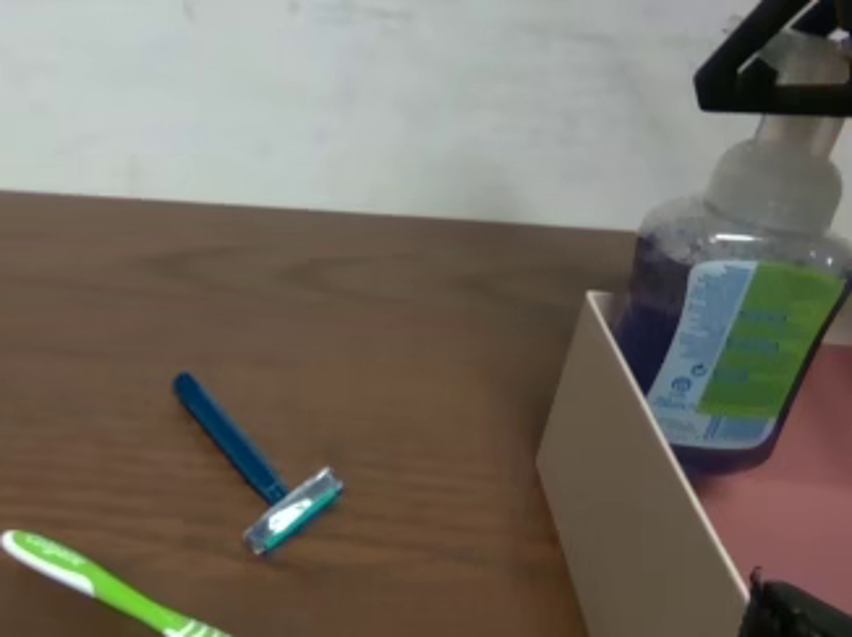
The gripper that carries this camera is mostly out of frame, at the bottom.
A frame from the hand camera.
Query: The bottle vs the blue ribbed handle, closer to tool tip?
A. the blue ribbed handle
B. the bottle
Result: B
